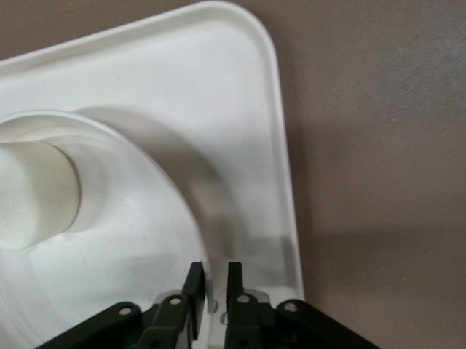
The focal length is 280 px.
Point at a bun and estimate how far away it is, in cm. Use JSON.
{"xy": [33, 196], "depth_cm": 14.3}
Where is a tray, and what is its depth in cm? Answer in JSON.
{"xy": [218, 109], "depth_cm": 15.1}
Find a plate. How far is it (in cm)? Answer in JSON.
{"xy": [131, 247], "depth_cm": 16.9}
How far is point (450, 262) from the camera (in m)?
0.137
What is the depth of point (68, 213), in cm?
16.5
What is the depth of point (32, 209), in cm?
14.4
